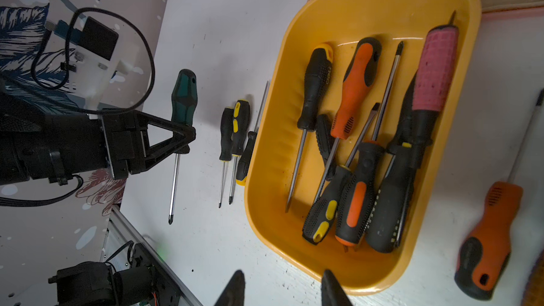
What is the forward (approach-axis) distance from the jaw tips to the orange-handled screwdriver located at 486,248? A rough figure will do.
Estimated 45 mm.
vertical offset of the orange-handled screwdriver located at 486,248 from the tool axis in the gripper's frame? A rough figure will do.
Go 29 mm down.
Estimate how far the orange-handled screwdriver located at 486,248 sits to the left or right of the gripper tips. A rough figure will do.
Best guess: 149 mm to the right.
